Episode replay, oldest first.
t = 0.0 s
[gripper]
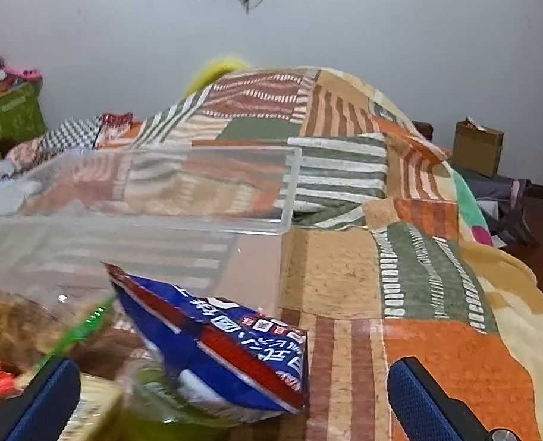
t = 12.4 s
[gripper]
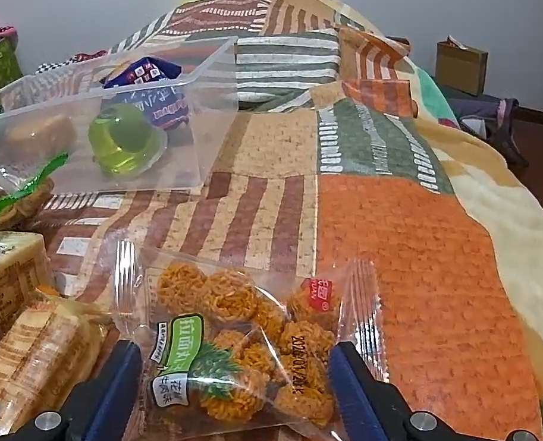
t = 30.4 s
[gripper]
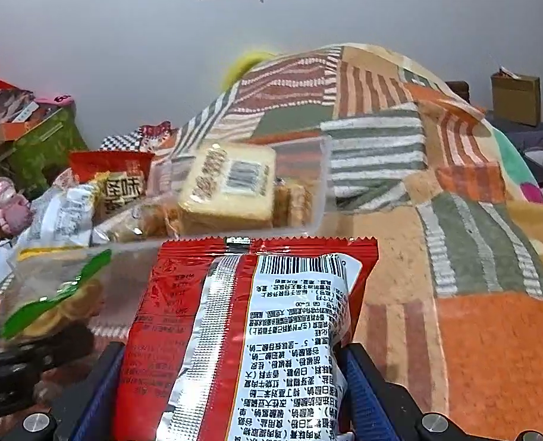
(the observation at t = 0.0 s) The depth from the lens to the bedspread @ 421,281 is 260 mm.
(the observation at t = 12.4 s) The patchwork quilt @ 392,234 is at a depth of 186 mm.
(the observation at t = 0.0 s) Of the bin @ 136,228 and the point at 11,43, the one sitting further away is the point at 11,43.
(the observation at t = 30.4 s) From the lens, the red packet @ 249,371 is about 88 mm away.
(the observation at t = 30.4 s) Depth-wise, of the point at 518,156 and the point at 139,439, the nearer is the point at 139,439.
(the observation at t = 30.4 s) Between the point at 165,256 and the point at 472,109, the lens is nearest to the point at 165,256.
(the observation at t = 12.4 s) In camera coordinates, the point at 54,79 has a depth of 336 mm.
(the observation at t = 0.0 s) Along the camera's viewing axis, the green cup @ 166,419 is 124 mm out.
